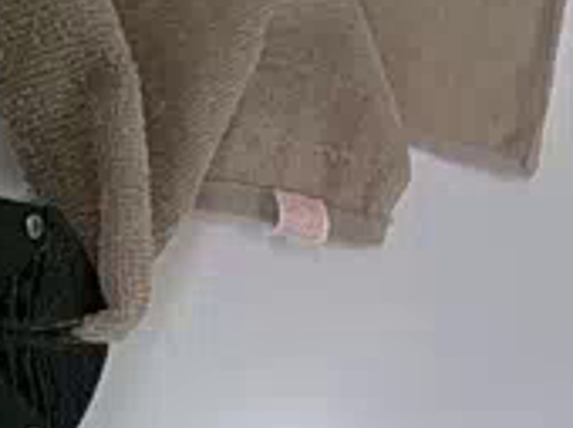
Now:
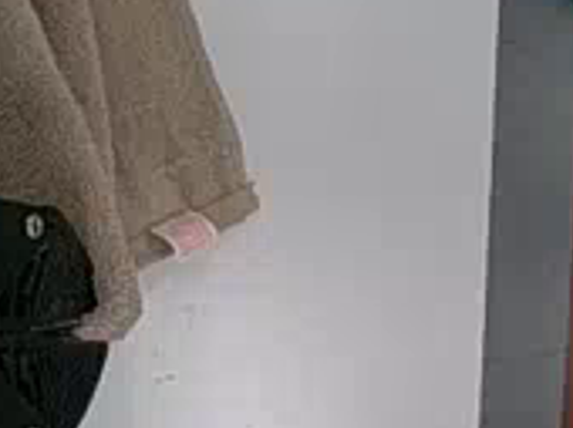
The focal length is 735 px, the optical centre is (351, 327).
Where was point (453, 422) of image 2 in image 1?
out of view
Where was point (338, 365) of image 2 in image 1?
out of view
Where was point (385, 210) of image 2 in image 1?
out of view
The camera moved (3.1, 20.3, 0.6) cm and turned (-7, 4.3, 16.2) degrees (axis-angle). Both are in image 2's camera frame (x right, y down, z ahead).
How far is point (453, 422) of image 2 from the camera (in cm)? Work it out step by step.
In image 1: out of view, so can't triangulate
Depth ≈ 54.3 cm
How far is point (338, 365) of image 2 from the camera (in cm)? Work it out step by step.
In image 1: out of view, so can't triangulate
Depth ≈ 45.9 cm
